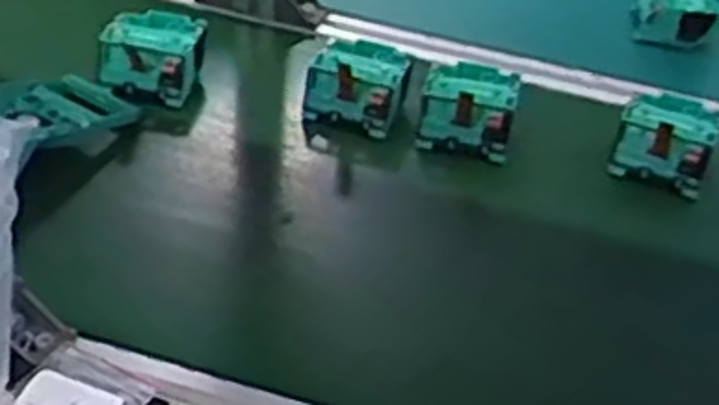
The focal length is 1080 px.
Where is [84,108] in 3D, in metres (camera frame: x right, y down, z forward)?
(-0.207, -0.071, 0.820)

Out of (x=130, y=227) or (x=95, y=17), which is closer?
(x=130, y=227)

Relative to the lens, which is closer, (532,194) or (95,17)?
(532,194)

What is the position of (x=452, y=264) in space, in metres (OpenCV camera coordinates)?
(0.067, 0.045, 0.773)

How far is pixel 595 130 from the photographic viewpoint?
2.786ft

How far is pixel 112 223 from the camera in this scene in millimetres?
782

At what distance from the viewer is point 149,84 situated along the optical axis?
852mm

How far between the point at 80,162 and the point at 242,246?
13.5cm

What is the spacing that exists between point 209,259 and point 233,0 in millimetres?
294

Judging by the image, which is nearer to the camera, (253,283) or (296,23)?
(253,283)

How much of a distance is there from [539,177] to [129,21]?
352mm

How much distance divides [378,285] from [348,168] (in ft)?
0.312

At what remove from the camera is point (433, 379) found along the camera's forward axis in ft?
2.613

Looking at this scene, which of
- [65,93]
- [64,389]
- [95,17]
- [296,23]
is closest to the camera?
[64,389]

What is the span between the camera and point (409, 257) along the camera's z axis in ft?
2.554

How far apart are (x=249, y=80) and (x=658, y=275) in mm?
371

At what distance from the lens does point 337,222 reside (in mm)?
787

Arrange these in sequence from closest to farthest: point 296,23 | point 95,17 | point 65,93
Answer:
point 65,93 < point 296,23 < point 95,17

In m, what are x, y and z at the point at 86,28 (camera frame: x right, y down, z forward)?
(-0.307, -0.195, 1.227)

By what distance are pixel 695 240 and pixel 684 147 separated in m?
0.075

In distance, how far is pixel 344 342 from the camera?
2.611ft

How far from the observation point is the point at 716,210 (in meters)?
0.800

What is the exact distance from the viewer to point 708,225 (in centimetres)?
78.6
